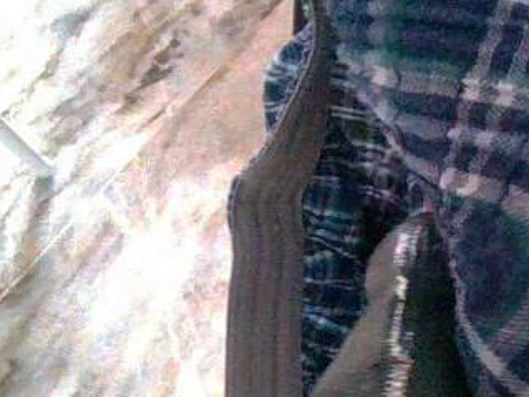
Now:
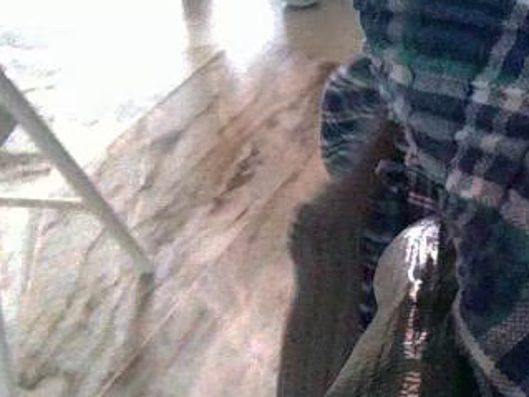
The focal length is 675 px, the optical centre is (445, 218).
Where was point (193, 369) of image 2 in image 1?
[94, 290]
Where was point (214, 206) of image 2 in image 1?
[125, 104]
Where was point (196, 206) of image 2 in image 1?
[103, 102]
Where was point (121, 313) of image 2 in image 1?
[13, 221]
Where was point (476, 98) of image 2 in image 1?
moved
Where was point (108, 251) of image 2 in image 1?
out of view
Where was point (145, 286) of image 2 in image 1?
[41, 192]
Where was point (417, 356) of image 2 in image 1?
on the gripper
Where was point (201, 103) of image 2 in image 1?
out of view
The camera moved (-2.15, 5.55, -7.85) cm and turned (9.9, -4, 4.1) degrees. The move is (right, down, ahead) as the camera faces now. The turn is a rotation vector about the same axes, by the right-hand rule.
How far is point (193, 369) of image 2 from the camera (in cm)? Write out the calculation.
Match in image 1: (94, 290)
Lens distortion: small
Without the rotation = (94, 290) rotated by (-9.9, 4, -4.1) degrees = (151, 431)
Disparity in y = 431 − 369 = 62 px
Pixels from centre = 431 − 218 = 213 px
Depth = (focal length × move down − pixels from centre × move ahead) / disparity = (675 × 5.55 − 213 × (-7.85)) / 62 = (3746.25 − (-1672.05)) / 62 = 5418.3 / 62 = 87.4 cm
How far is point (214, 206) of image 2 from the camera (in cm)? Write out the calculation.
Match in image 1: (125, 104)
Lens distortion: small
Without the rotation = (125, 104) rotated by (-9.9, 4, -4.1) degrees = (181, 244)
Disparity in y = 244 − 206 = 38 px
Pixels from centre = 244 − 218 = 26 px
Depth = (focal length × move down − pixels from centre × move ahead) / disparity = (675 × 5.55 − 26 × (-7.85)) / 38 = (3746.25 − (-204.1)) / 38 = 3950.35 / 38 = 104.0 cm
